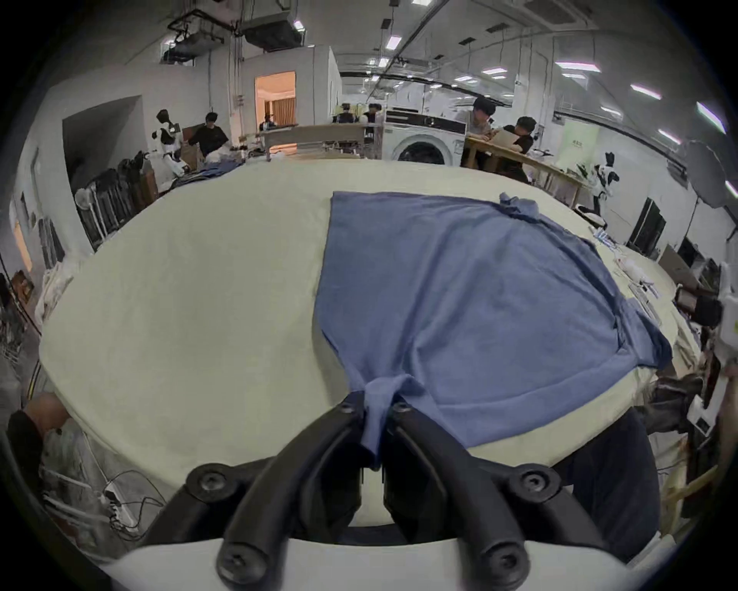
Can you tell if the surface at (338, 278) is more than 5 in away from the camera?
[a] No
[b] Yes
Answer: b
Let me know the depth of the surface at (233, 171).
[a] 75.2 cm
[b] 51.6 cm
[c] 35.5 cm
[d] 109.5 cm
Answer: a
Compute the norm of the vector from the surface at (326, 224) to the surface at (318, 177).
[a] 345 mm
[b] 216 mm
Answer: a
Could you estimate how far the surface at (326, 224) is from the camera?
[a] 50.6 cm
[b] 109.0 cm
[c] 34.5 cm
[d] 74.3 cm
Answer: c
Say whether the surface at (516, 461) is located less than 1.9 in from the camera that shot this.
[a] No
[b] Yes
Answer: a
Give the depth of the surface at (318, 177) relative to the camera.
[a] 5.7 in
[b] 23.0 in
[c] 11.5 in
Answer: b
